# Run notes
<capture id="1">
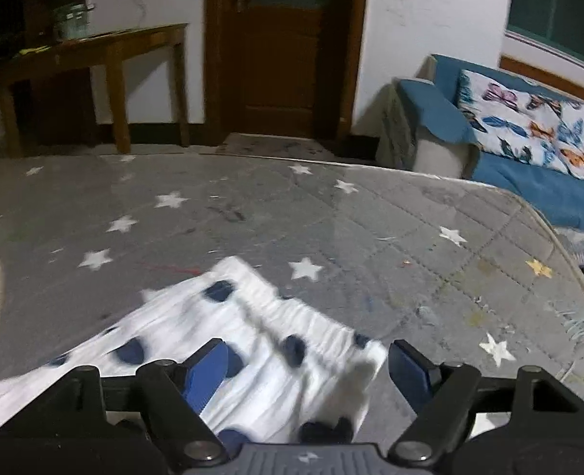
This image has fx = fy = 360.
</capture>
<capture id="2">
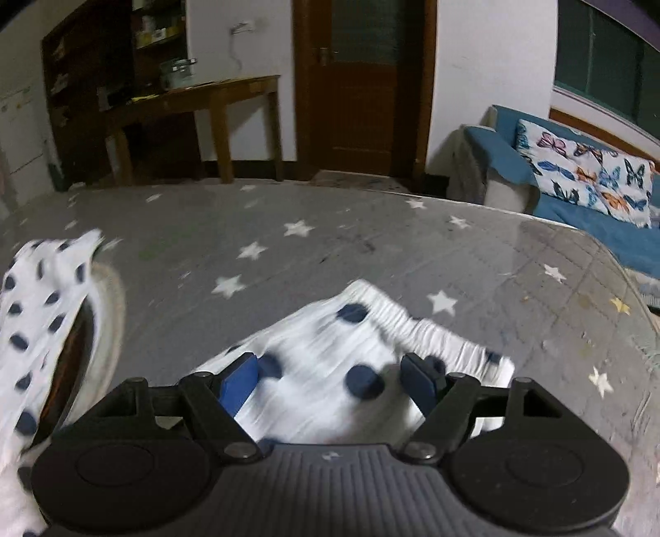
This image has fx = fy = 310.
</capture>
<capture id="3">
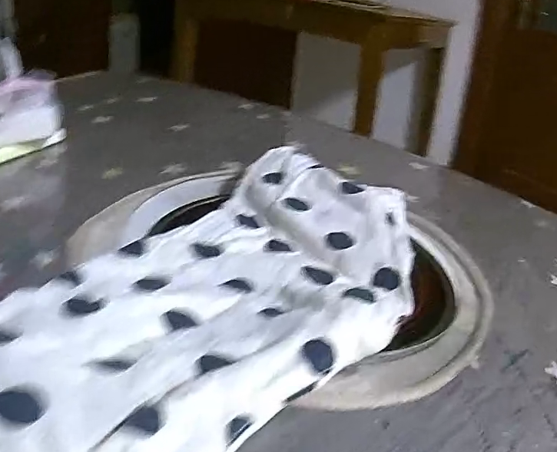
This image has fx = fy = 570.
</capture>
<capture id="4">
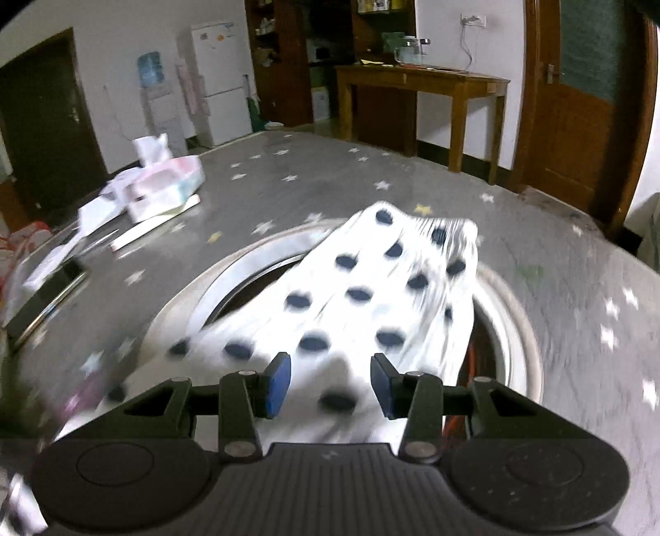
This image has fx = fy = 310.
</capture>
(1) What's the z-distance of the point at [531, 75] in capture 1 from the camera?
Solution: about 185.0 centimetres
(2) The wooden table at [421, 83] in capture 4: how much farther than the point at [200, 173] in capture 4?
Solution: about 70.5 centimetres
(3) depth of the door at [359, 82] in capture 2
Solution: about 172.9 centimetres
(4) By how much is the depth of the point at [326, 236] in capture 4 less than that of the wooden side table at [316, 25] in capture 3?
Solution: 134.3 centimetres
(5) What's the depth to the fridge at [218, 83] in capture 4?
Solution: about 249.0 centimetres
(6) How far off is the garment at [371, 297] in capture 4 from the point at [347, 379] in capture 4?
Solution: about 7.7 centimetres
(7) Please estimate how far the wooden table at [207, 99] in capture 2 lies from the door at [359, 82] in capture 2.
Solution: about 112.7 centimetres
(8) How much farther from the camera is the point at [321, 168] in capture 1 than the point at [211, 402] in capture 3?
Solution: 12.1 centimetres
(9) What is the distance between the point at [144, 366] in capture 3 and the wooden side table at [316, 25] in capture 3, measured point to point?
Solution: about 156.7 centimetres
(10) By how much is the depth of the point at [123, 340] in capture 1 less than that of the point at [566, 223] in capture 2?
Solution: 83.8 centimetres
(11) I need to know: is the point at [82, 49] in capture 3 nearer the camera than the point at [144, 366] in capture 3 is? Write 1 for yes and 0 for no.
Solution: 0
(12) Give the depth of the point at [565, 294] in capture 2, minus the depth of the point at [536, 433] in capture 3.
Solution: -8.4 centimetres
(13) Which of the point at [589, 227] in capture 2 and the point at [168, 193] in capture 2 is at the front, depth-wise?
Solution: the point at [168, 193] in capture 2
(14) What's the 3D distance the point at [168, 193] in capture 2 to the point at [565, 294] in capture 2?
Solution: about 46.6 centimetres
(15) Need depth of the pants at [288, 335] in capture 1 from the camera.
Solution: about 19.1 centimetres
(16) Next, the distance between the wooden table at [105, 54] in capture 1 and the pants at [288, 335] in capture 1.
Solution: about 138.6 centimetres
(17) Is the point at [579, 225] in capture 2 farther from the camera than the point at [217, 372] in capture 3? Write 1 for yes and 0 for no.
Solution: 1
